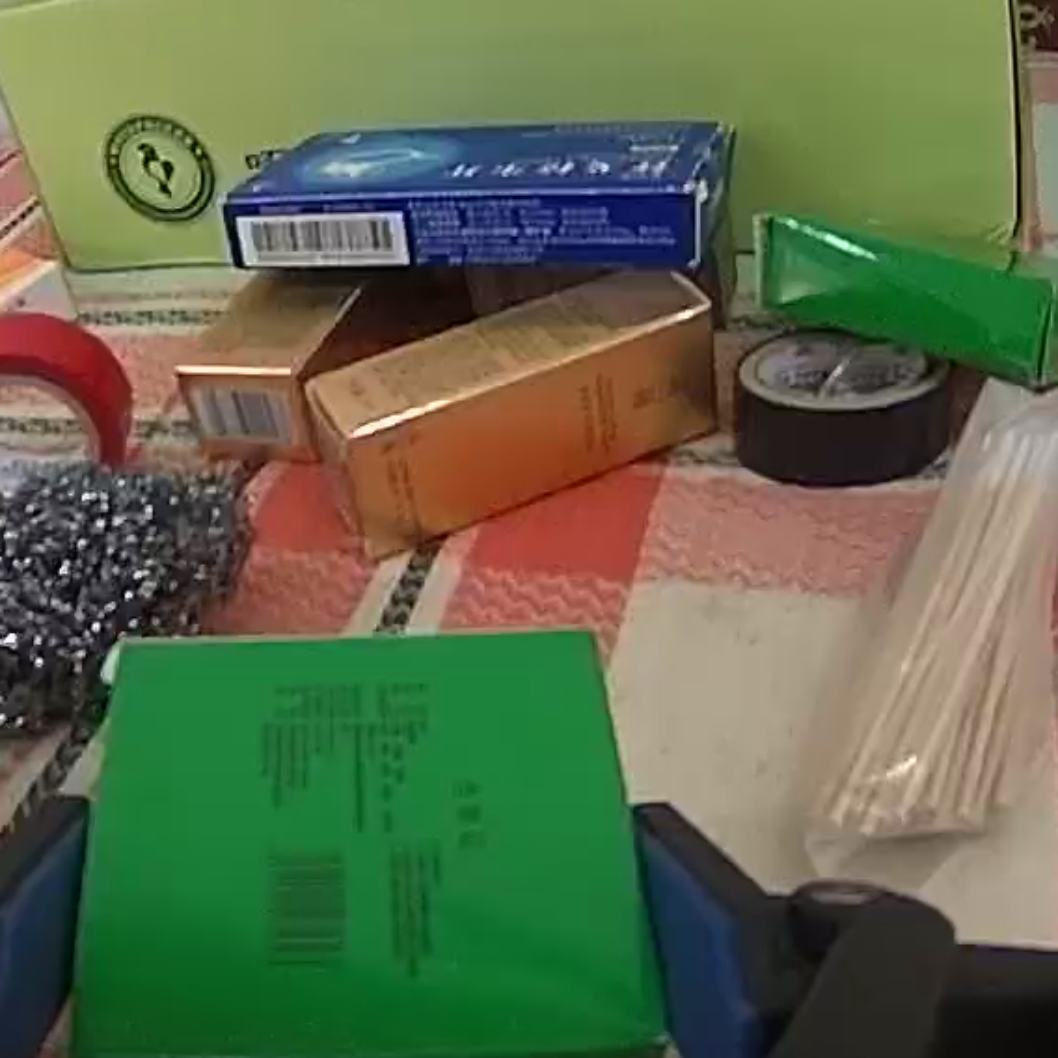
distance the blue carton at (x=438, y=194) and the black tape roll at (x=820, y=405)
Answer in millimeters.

The straight-line distance between the blue carton at (x=438, y=194) and the black tape roll at (x=820, y=405) is 93 millimeters.

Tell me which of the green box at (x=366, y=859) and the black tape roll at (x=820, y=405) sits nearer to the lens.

The green box at (x=366, y=859) and the black tape roll at (x=820, y=405) differ in depth, and the closer of them is the green box.

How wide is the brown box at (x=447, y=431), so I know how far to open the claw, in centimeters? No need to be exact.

The brown box at (x=447, y=431) is approximately 4 centimeters in width.

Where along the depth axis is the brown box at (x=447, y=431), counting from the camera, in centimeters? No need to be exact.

Along the camera's viewing axis, the brown box at (x=447, y=431) is 26 centimeters out.

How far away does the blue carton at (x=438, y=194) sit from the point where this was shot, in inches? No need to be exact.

Relative to the camera, the blue carton at (x=438, y=194) sits at a depth of 12 inches.

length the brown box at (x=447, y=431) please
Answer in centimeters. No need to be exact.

At its longest, the brown box at (x=447, y=431) measures roughly 8 centimeters.

